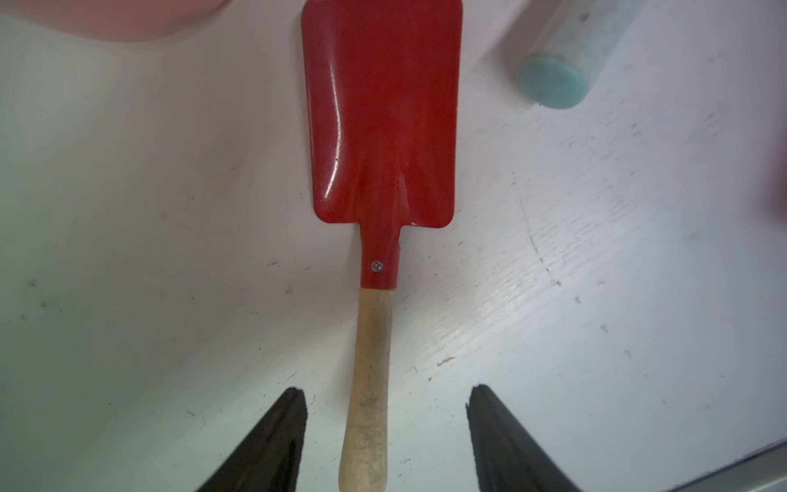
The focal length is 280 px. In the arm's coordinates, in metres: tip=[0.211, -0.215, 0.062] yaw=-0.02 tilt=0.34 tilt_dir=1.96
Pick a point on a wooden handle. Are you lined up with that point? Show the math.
Wooden handle: pixel (370, 362)
Going straight down, the gripper lands at: (403, 327)
Offset right in the image ≈ -0.012 m
Offset up in the image ≈ -0.004 m
Image right, in the arm's axes = (cos(yaw), sin(yaw)) = (cos(-0.02), sin(-0.02)) = (1.000, -0.020)
Image up, in the arm's axes = (-sin(yaw), cos(yaw)) = (0.020, 1.000)
Move = offset right × image right + offset up × image up = -0.012 × (1.000, -0.020) + (-0.004) × (0.020, 1.000) = (-0.012, -0.004) m
Goal = tip + move = (0.211, -0.215) + (-0.012, -0.004) = (0.199, -0.219) m
Length of the move = √((-0.012)² + (-0.004)²) = 0.013 m
Lined up (within 0.02 m)? 0.013 < 0.02, so yes
